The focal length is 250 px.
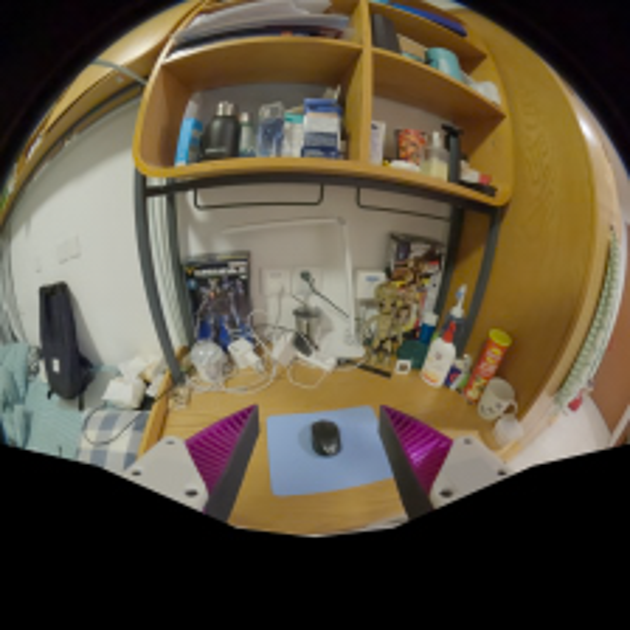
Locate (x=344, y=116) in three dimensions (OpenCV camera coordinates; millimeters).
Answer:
(62, -426, 398)

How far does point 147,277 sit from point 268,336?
1.501ft

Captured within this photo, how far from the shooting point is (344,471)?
0.432 meters

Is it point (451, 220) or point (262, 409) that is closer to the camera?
point (262, 409)

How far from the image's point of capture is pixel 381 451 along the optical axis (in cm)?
47.2

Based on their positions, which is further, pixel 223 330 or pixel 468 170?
pixel 223 330

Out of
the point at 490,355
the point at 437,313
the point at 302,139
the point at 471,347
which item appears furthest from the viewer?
the point at 437,313

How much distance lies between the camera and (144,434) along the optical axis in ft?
1.326

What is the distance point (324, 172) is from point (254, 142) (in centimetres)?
18.9

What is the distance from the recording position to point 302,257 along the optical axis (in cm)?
72.4

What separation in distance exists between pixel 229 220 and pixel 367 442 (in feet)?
2.231

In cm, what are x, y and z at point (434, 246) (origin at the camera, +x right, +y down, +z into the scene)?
(37.0, -21.2, 68.4)

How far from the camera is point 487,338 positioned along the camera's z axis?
525mm

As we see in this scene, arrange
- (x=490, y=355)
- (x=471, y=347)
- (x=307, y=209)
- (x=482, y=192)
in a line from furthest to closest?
1. (x=471, y=347)
2. (x=307, y=209)
3. (x=490, y=355)
4. (x=482, y=192)

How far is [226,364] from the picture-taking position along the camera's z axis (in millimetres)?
705

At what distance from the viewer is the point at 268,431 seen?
515mm

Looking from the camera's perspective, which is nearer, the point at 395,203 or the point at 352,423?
the point at 352,423

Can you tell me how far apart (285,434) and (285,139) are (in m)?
0.624

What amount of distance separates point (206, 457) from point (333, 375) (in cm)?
62.7

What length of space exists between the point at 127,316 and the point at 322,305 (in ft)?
2.399

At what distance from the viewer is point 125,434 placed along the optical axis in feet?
1.430

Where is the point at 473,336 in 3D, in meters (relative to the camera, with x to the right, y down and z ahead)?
(0.518, 0.072, 0.684)

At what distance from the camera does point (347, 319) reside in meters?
0.851
